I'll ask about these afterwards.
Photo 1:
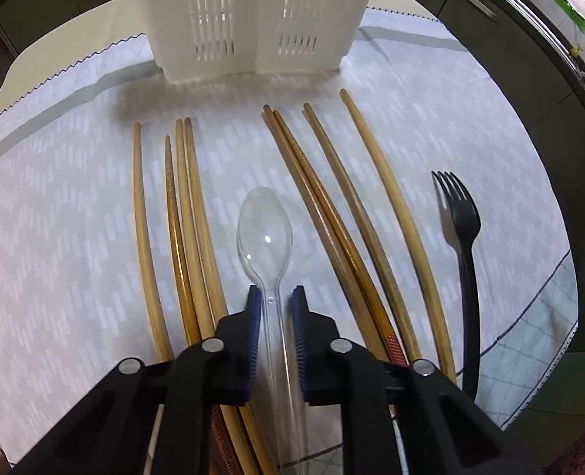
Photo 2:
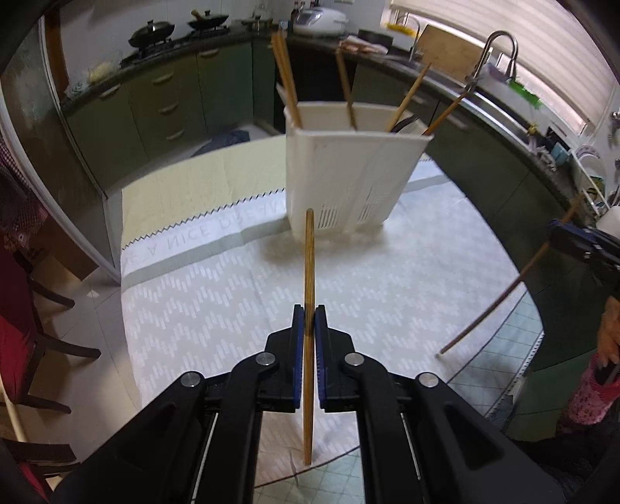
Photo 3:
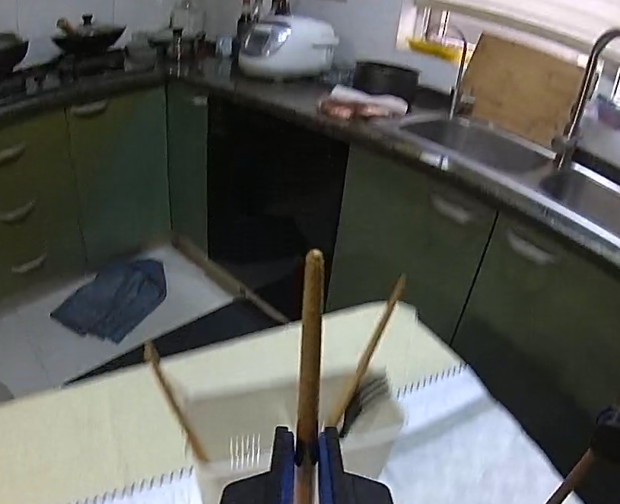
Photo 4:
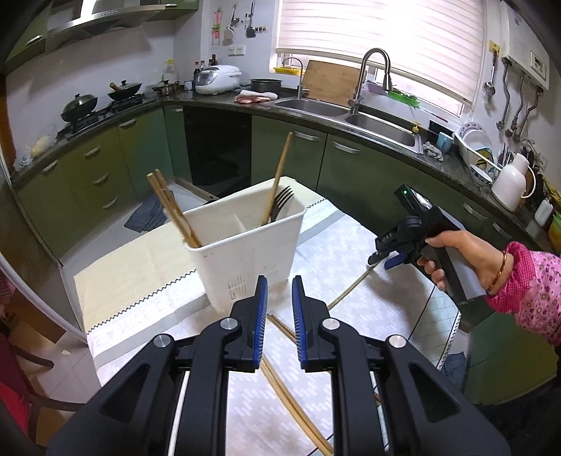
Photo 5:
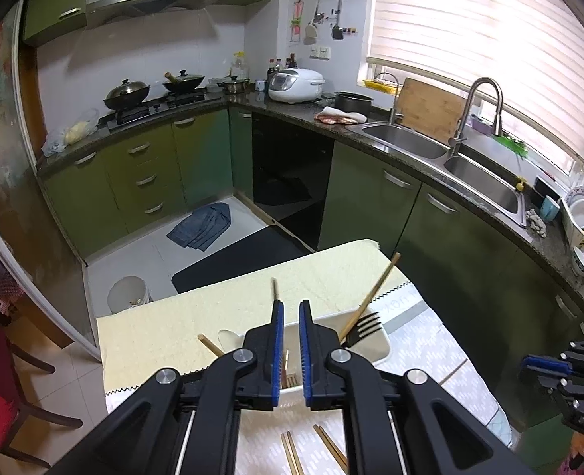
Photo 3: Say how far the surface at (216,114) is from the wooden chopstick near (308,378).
around 1478 millimetres

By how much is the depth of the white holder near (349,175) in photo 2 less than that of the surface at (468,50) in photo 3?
1190 millimetres

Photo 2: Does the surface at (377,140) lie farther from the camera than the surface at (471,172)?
no

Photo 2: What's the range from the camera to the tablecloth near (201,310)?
around 250 millimetres

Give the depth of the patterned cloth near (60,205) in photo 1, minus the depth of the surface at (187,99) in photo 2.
-1051 millimetres

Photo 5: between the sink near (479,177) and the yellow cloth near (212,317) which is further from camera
the sink

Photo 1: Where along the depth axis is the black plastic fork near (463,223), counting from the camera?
around 146 millimetres

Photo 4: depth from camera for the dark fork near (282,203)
around 282 millimetres

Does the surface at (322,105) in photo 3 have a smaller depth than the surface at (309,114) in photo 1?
no

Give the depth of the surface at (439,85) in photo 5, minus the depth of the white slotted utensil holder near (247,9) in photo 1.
860 millimetres

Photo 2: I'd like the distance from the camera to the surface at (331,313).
around 263 millimetres

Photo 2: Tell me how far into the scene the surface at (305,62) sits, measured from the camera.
around 958 millimetres

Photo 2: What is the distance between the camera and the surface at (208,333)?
around 237 millimetres

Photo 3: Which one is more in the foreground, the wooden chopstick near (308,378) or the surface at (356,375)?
the wooden chopstick near (308,378)

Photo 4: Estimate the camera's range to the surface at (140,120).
around 1186 millimetres

